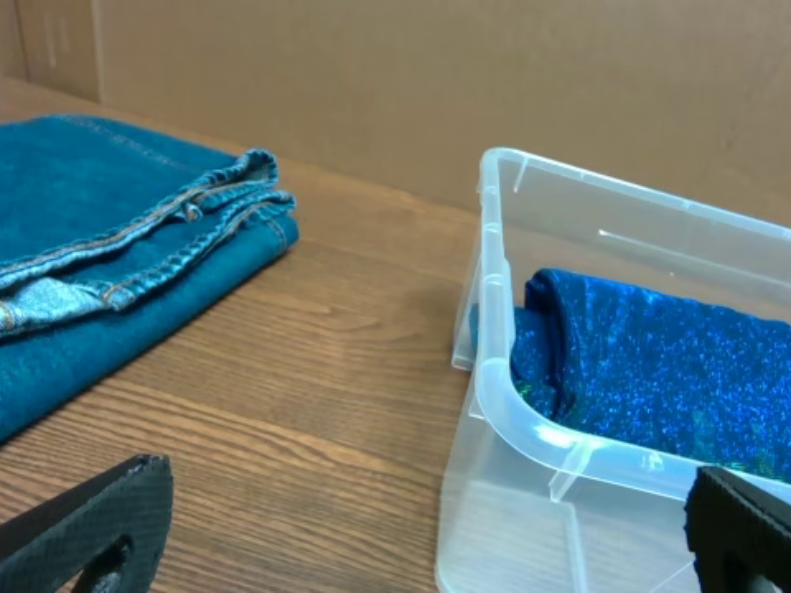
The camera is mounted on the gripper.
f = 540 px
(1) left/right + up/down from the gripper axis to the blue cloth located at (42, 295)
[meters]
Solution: 0.193 m to the left, 0.044 m down
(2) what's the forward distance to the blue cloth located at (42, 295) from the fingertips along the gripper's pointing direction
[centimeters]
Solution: 16.8 cm
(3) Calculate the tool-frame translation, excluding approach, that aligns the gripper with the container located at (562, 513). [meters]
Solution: 0.047 m to the right, 0.075 m down
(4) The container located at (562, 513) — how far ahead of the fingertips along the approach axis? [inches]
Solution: 2.4 in
